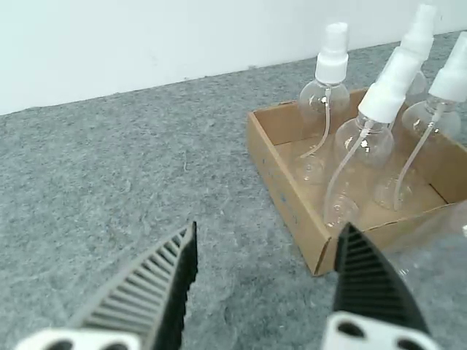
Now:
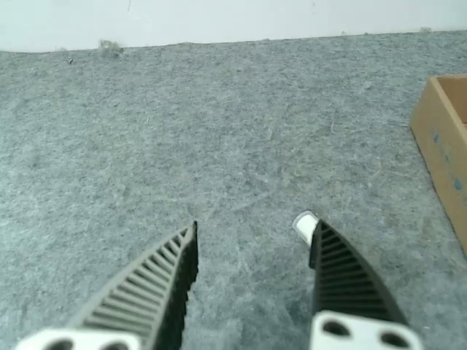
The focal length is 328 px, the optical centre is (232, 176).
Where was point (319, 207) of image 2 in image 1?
hidden
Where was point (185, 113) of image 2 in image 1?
[39, 182]
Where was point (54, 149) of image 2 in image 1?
out of view
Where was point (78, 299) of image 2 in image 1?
out of view
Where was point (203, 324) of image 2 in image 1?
out of view
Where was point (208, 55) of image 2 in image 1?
[58, 117]
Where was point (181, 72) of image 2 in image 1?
[30, 139]
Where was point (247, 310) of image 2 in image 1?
out of view
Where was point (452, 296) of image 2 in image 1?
[298, 292]
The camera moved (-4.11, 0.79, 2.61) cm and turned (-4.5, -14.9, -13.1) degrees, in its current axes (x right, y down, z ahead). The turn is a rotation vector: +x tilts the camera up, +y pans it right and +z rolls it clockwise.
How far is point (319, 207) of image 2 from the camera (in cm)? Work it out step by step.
In image 1: hidden, so can't triangulate
Depth ≈ 22.5 cm
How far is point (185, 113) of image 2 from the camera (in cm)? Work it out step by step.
In image 1: (39, 182)
Lens distortion: small
Corrected for the turn = (39, 182) rotated by (4.5, 14.9, 13.1) degrees = (145, 127)
Parallax in x = 145 - 185 = -40 px
Pixels from centre = 145 - 232 = -87 px
Depth = (focal length * move right - pixels from centre * move ahead) / parallax = (328 * (-4.11) - (-87) * 2.61) / (-40) = (-1348.08 - (-227.07)) / (-40) = -1121.01 / (-40) = 28.0 cm
